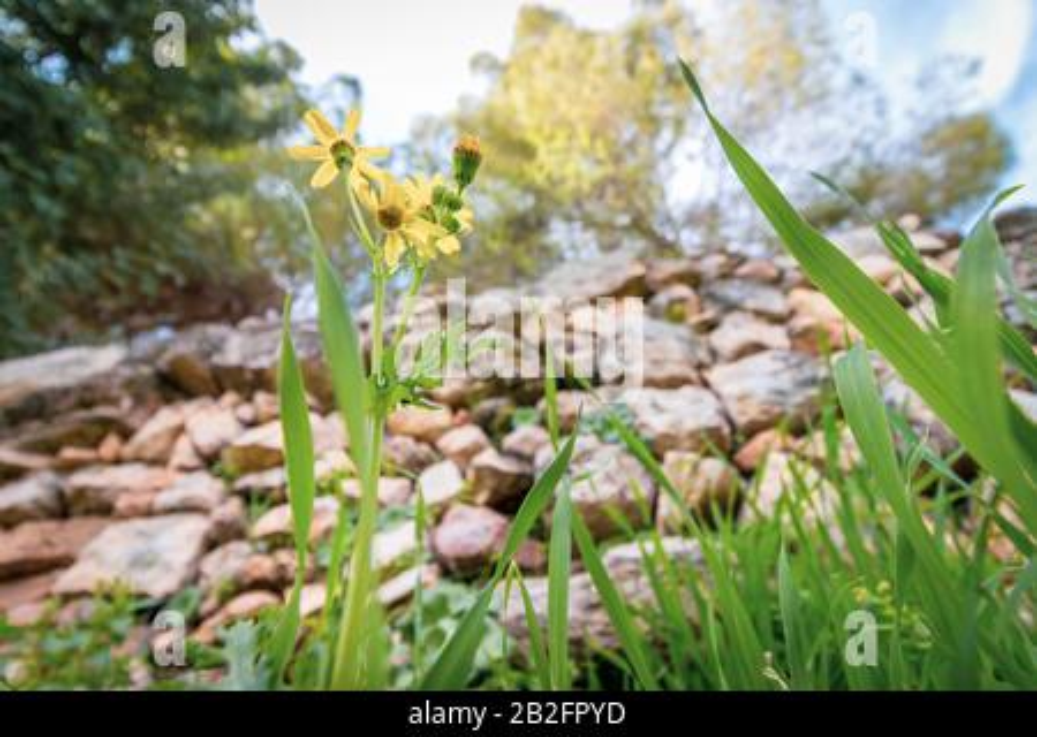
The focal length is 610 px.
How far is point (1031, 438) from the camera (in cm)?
31.5
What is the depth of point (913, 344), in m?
0.316
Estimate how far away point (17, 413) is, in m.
1.613
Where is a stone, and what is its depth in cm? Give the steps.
Location: (591, 602)
Endpoints: (508, 629), (701, 556)
Size in the image = √((701 − 508)² + (629 − 556)²) = 206 px
True size ≈ 27.2 cm
Distance from the camera = focal length × true size / size in the image = 610 × 27.2 / 206 = 80.5 cm
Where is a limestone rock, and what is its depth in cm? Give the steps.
Location: (139, 556)
Endpoints: (56, 583), (206, 537)
Size in the image = √((206 − 56)² + (583 − 537)²) = 157 px
True size ≈ 28.8 cm
Distance from the camera = focal length × true size / size in the image = 610 × 28.8 / 157 = 111.9 cm
